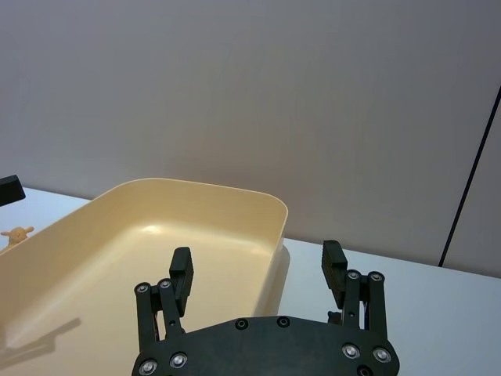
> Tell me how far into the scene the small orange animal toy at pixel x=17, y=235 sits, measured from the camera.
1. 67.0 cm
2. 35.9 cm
2. 35.9 cm
